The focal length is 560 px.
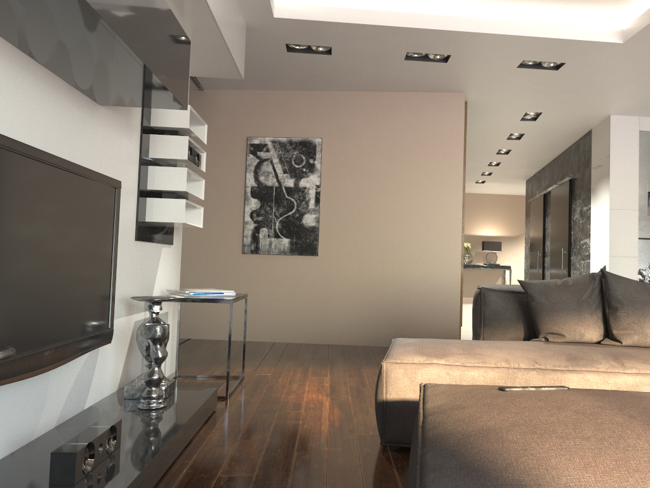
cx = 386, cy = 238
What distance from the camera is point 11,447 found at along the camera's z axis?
1.89 m

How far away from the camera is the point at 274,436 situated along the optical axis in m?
2.50

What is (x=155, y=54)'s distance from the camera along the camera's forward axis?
81.1 inches

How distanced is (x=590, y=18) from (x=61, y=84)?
3622mm

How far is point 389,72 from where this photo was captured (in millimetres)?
4985

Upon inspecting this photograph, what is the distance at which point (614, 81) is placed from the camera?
198 inches

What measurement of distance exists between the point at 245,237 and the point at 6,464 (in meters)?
3.81

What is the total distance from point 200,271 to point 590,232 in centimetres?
444

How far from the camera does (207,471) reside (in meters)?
2.06

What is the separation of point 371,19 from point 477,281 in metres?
9.30

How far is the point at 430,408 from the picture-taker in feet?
5.10

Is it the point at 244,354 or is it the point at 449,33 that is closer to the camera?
the point at 244,354

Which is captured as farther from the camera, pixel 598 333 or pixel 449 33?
pixel 449 33

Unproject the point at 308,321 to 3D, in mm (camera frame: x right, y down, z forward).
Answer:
(-767, 809, 5465)

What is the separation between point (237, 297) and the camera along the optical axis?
339 centimetres

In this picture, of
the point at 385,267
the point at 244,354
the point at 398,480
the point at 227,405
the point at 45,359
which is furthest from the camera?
the point at 385,267

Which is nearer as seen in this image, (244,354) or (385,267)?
(244,354)

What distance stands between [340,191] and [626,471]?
15.3 ft

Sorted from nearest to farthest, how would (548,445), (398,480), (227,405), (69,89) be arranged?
(548,445) → (398,480) → (69,89) → (227,405)

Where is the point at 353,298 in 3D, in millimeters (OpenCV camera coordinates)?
(-318, 590, 5451)

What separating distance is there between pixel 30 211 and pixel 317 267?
12.5 feet

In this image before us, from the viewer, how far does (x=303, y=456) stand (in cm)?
226

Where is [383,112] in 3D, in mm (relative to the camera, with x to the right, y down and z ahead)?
(-32, -1248, 5525)
